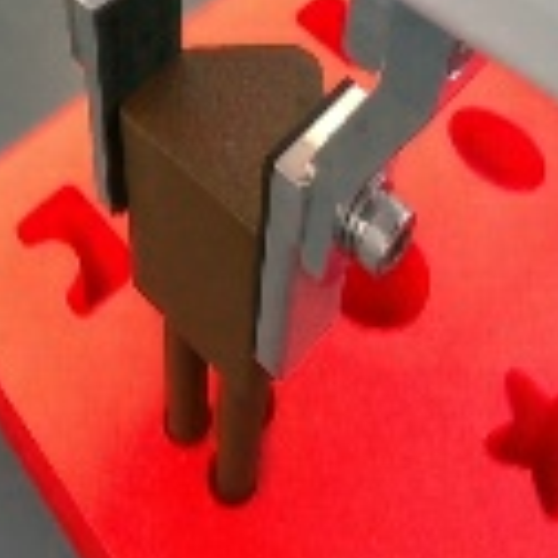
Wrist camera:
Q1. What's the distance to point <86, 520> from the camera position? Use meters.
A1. Around 0.183 m.

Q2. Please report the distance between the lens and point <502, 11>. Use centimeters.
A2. 7.4 cm or so.

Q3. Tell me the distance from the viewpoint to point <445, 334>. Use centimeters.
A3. Point <445, 334> sits about 22.7 cm away.

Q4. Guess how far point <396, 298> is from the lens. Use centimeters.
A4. Roughly 25.6 cm from the viewpoint.

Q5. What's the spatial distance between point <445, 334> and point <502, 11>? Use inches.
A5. About 6.2 in, straight-line.

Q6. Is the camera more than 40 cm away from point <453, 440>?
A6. No.

